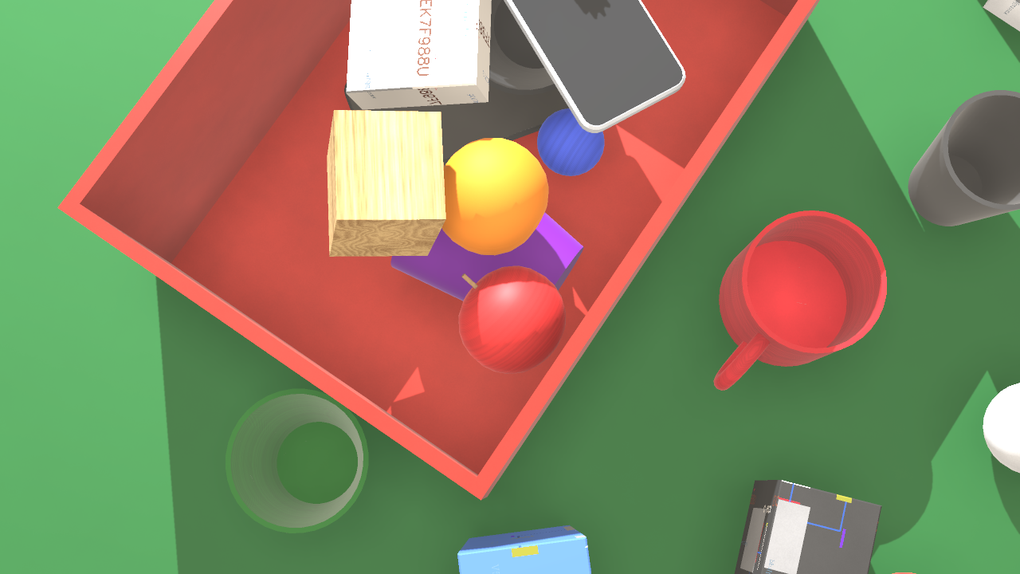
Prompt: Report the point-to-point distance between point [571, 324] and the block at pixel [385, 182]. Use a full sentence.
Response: A string stretched from point [571, 324] to the block at pixel [385, 182] would measure 20.2 cm.

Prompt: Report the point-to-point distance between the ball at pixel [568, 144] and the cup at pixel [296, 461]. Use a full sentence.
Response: A string stretched from the ball at pixel [568, 144] to the cup at pixel [296, 461] would measure 26.0 cm.

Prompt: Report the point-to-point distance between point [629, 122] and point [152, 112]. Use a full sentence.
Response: A string stretched from point [629, 122] to point [152, 112] would measure 31.3 cm.

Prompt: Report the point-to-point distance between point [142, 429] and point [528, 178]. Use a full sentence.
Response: A string stretched from point [142, 429] to point [528, 178] would measure 30.8 cm.

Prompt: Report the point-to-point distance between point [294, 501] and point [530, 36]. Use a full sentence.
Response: A string stretched from point [294, 501] to point [530, 36] would measure 31.6 cm.

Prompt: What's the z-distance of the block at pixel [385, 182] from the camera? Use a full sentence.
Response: From the viewpoint of this photo, the block at pixel [385, 182] is 61.3 cm away.

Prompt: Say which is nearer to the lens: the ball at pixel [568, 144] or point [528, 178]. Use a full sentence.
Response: Weighing the ball at pixel [568, 144] against point [528, 178] for camera distance, the nearer is point [528, 178].

